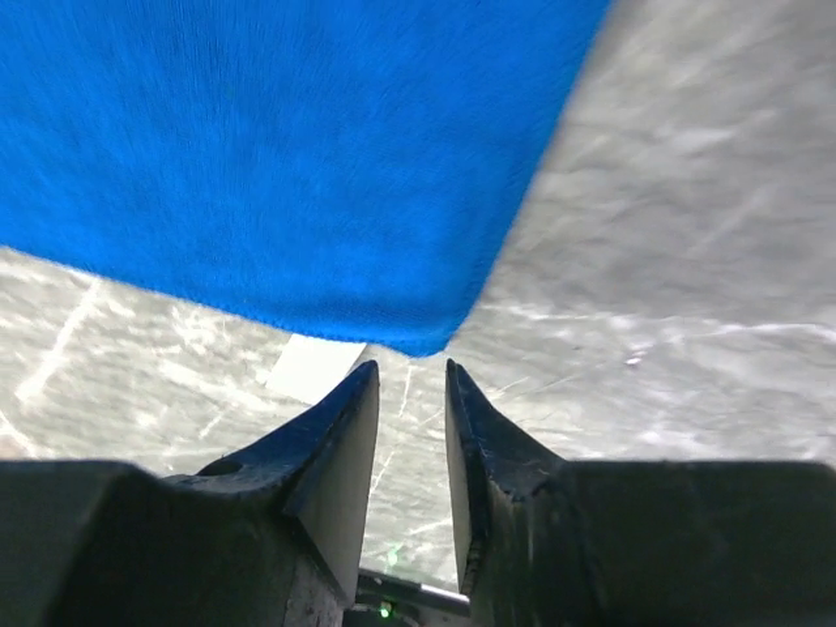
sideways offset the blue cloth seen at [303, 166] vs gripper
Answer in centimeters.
left by 3.0 centimeters

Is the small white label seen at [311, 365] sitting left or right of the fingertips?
left

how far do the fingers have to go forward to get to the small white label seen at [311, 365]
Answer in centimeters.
approx. 3.7 centimeters

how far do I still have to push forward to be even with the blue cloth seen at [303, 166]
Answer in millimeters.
approx. 42 millimeters

